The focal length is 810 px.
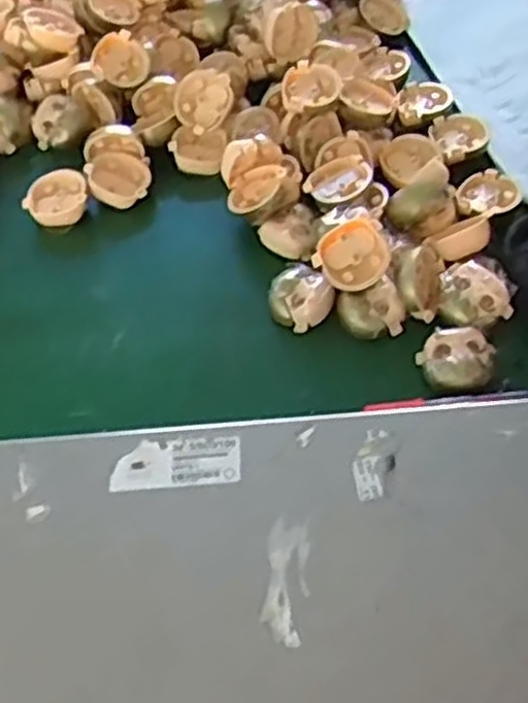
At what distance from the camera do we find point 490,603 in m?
0.432

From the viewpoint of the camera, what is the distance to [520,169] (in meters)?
0.631

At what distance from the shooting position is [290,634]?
432 mm

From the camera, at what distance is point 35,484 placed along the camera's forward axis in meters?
0.496

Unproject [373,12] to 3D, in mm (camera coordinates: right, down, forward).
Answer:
(103, -317, 742)

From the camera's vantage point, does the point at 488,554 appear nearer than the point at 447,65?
Yes

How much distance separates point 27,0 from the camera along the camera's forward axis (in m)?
0.744

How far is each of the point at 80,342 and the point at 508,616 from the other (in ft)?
1.110

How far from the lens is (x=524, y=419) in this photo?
1.601 feet

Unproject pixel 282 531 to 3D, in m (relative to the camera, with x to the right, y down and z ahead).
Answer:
(0.010, 0.102, 0.464)

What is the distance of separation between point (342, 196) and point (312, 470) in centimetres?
22.3

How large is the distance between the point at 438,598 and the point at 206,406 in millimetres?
205

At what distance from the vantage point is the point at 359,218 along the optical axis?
1.847ft

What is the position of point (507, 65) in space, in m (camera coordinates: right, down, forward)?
(0.214, -0.251, 0.694)

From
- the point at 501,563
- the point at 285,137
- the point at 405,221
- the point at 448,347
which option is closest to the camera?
the point at 501,563

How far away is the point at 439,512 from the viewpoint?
18.21 inches

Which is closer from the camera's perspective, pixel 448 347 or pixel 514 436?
pixel 514 436

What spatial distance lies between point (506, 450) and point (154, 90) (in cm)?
42.5

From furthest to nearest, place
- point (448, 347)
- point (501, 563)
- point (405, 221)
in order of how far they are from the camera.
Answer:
point (405, 221), point (448, 347), point (501, 563)

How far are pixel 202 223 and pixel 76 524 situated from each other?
264 millimetres

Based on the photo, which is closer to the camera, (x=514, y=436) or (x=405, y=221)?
(x=514, y=436)

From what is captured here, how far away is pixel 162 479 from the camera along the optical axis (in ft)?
1.609

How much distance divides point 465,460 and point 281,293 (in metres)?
0.179
